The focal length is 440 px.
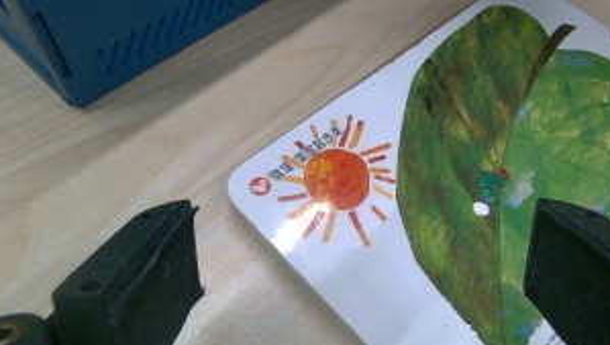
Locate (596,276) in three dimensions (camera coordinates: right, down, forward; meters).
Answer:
(0.050, 0.018, 0.072)

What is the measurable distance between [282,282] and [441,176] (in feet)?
0.210

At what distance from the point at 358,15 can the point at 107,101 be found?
11.6 cm

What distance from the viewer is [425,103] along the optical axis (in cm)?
16.5

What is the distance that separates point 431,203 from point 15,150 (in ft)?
0.464

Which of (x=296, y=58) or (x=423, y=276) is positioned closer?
(x=423, y=276)

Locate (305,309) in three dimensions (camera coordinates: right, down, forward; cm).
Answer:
(0.0, 4.2, 13.3)

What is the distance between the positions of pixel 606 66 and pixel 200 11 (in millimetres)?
168

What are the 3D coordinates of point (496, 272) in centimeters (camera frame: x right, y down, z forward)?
(5.9, 3.1, 13.3)

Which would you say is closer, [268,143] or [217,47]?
[268,143]

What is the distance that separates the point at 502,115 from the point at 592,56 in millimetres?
58

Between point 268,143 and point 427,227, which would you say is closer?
point 427,227

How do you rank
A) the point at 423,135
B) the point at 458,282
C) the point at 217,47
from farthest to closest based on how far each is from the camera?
the point at 217,47
the point at 423,135
the point at 458,282

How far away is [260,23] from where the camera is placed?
197mm

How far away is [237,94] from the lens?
175 millimetres

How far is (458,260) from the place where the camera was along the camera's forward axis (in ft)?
0.442

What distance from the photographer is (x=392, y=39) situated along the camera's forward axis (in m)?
0.201

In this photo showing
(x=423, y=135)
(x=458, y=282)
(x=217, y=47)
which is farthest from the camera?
(x=217, y=47)

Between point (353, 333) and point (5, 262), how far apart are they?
10.6cm

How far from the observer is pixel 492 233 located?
0.140 m

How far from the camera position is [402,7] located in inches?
8.44

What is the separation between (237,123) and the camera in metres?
0.167

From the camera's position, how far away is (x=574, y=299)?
0.078 m
